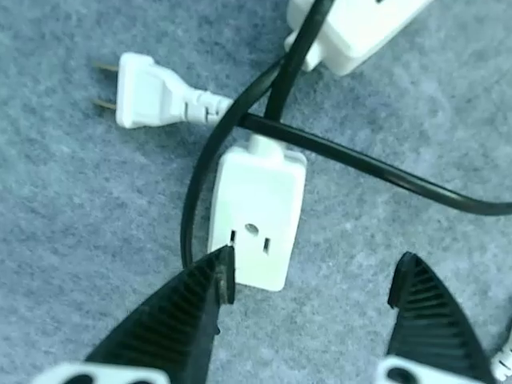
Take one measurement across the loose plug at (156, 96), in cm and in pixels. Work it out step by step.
Real size ≈ 2.2 cm
Endpoints: (140, 126), (170, 70)
Apparent size = √((170 - 140)² + (126 - 70)²) = 64 px
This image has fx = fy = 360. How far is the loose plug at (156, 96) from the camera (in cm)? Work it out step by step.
Depth = focal length × real size / apparent size = 360 × 2.2 / 64 = 12.4 cm
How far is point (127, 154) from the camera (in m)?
0.14
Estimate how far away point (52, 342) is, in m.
0.16
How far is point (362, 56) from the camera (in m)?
0.11
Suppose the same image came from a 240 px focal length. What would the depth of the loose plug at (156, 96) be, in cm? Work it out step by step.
Depth = focal length × real size / apparent size = 240 × 2.2 / 64 = 8.2 cm
